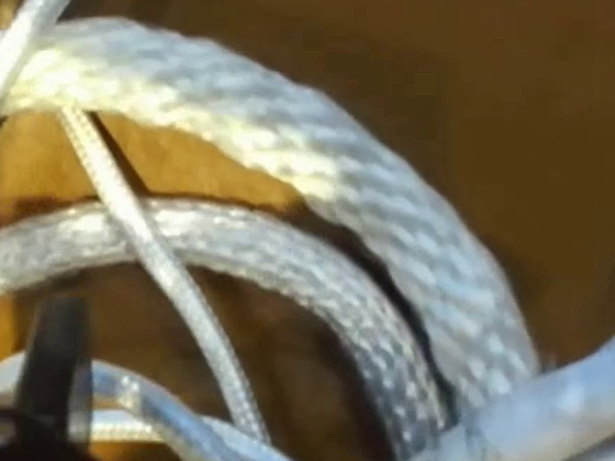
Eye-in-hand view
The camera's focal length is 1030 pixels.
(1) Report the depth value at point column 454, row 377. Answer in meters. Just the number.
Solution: 0.205
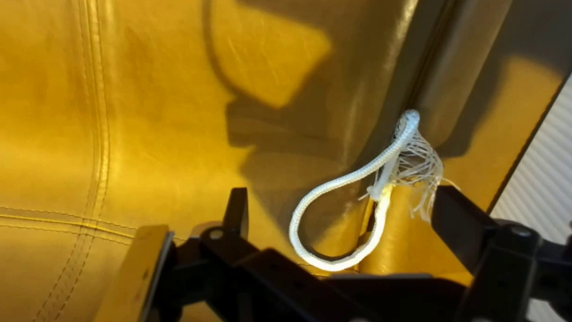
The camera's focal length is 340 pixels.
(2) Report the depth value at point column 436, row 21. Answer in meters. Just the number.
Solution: 0.197
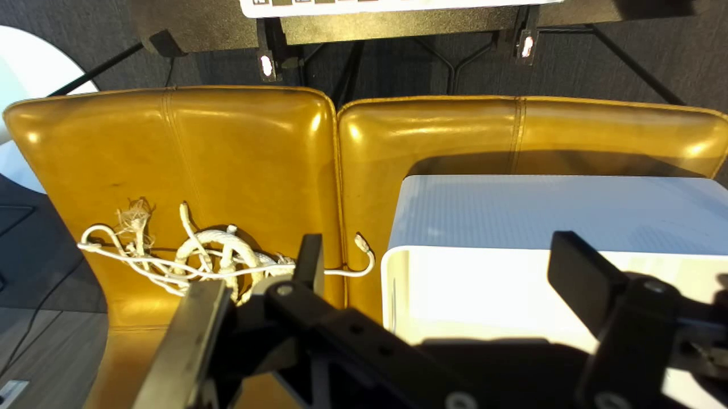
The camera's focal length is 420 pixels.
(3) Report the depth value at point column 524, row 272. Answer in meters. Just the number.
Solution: 0.594
